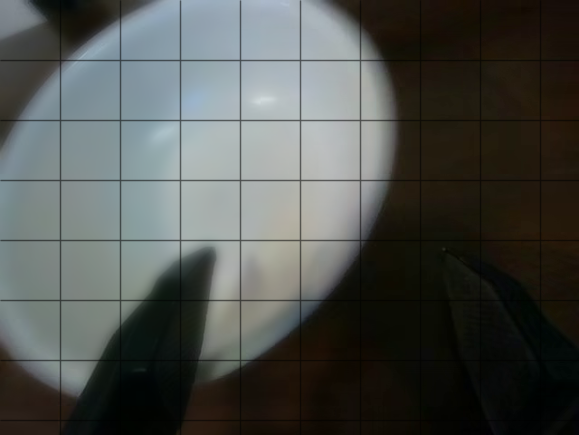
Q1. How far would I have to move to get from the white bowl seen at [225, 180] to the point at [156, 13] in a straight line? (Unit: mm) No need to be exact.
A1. 86 mm

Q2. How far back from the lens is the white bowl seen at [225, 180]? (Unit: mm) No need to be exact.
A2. 168 mm

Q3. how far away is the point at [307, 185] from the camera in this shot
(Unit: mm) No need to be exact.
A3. 146 mm

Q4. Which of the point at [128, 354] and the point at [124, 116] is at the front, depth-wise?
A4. The point at [128, 354]

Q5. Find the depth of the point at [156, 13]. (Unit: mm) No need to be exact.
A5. 171 mm

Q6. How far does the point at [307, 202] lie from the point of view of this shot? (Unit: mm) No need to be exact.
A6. 141 mm

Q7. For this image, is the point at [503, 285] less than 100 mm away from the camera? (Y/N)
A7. Y

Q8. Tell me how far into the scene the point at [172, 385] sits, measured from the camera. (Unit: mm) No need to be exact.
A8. 72 mm

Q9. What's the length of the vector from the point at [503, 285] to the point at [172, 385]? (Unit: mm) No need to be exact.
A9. 73 mm

